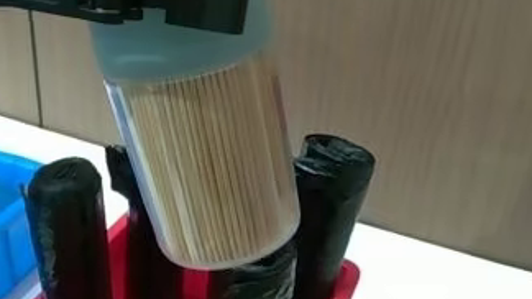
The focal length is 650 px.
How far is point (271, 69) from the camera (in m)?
0.179
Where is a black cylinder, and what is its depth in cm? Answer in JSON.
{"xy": [66, 197], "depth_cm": 33.4}
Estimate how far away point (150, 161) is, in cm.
18.1
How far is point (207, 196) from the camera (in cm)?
18.1
